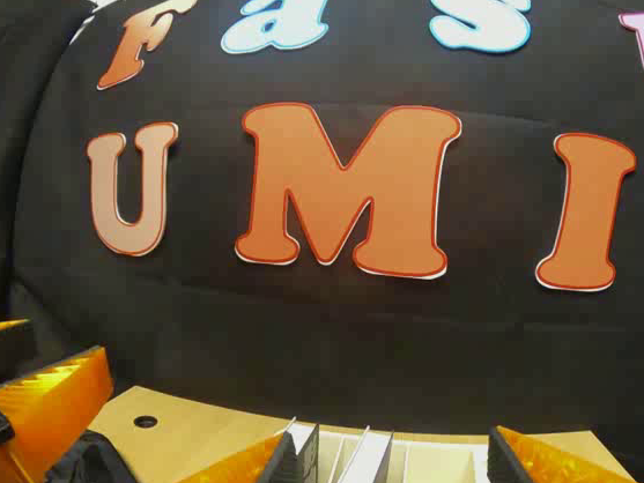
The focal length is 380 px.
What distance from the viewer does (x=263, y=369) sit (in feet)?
2.236

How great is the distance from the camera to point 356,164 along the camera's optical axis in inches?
21.80

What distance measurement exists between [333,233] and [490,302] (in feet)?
0.915

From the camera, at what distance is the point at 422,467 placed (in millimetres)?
351

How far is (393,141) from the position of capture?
1.747 ft

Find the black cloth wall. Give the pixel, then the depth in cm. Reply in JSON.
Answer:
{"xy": [387, 346], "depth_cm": 59.9}

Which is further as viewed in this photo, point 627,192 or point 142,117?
point 142,117

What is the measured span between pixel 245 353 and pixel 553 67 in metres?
0.797

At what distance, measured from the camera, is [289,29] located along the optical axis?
57.0 centimetres

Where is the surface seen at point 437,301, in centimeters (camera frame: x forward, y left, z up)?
(55.8, -18.2, -10.5)

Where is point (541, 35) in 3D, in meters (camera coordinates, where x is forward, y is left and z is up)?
(0.440, -0.332, 0.405)

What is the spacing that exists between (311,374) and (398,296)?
0.247m

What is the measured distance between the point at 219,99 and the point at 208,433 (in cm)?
71.6

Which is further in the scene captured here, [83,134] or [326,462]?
[83,134]

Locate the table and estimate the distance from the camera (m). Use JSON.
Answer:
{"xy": [179, 438], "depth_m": 0.590}

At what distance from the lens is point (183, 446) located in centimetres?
56.2

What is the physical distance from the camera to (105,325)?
2.594 ft

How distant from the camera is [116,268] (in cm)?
74.7

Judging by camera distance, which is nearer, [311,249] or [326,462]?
[326,462]
